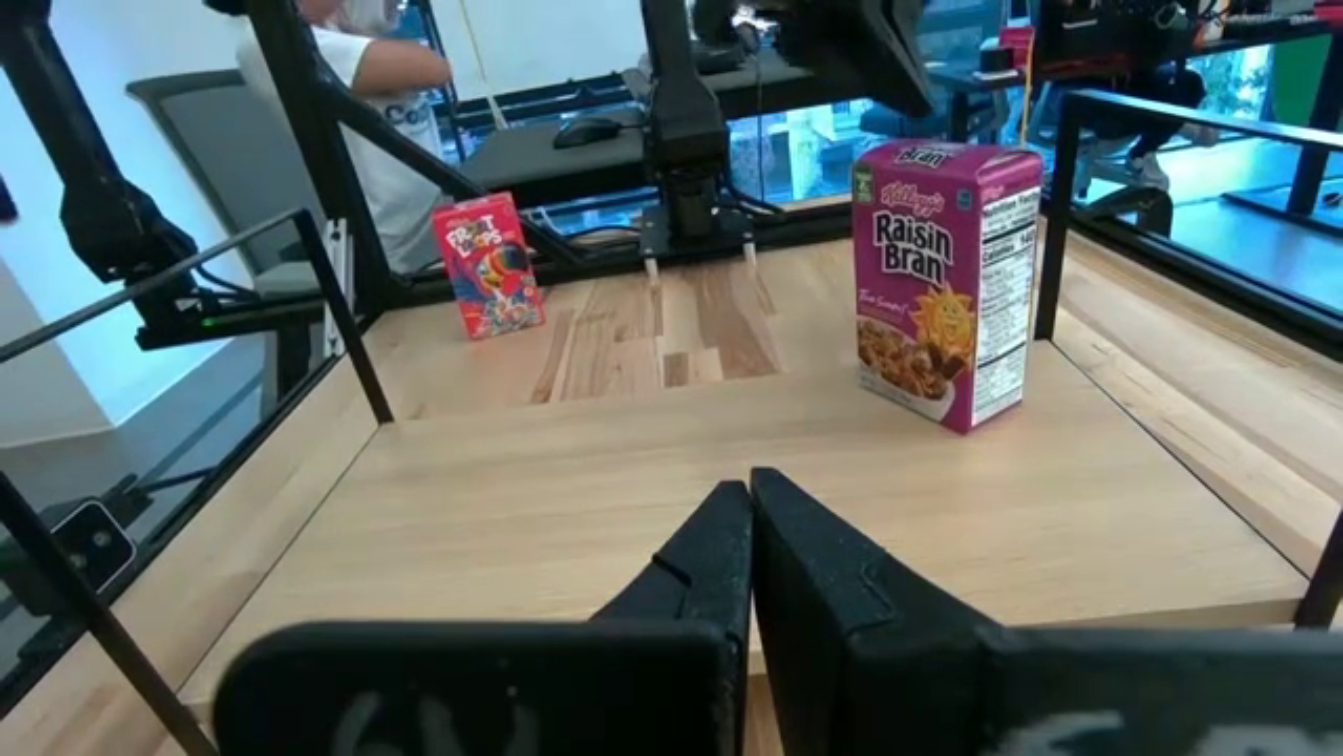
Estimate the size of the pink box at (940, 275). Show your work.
True span ~ 13.0 cm
Edges: (931, 419), (950, 144)
Apparent span = sqrt((950 - 931)**2 + (419 - 144)**2) = 276 px
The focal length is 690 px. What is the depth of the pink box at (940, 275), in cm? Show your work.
Depth = focal length * true span / apparent span = 690 * 13.0 / 276 = 32.5 cm
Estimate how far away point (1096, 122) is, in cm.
34.8
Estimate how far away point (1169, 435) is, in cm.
37.2
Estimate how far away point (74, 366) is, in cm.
230.3
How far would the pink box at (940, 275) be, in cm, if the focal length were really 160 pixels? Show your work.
Depth = focal length * true span / apparent span = 160 * 13.0 / 276 = 7.5 cm
